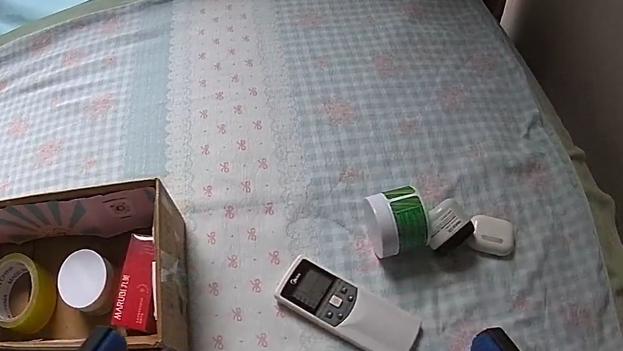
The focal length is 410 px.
Q: If the wrist camera rolled 180 degrees about its lens axis, on which side of the remote control at (367, 320) would the white round lid at (85, 270) appear, right or left?
A: right
Q: In this photo, which edge of the white round lid at (85, 270) faces toward the remote control at (367, 320): left or right?
A: right
